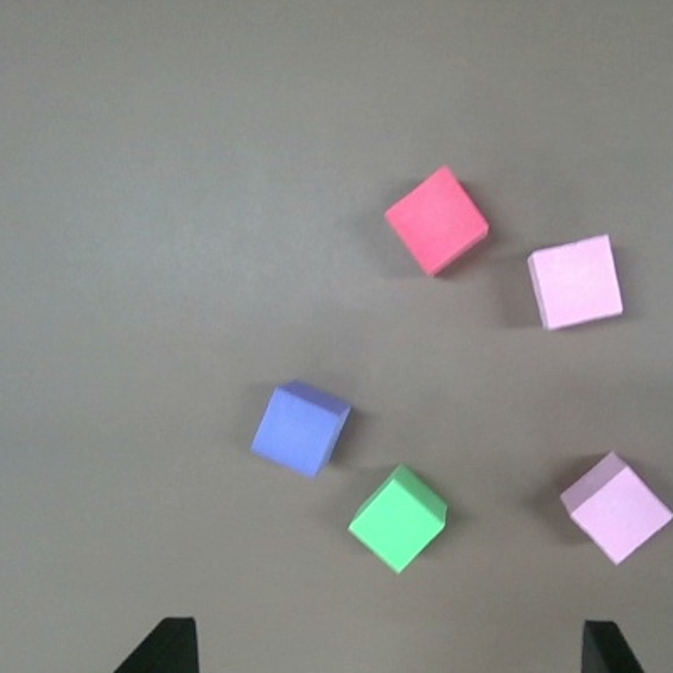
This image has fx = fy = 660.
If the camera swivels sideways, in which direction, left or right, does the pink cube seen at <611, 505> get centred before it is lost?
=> right
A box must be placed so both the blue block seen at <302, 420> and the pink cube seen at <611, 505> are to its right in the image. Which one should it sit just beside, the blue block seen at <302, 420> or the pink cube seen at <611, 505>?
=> the blue block
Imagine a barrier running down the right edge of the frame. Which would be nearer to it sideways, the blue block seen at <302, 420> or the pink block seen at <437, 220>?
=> the pink block
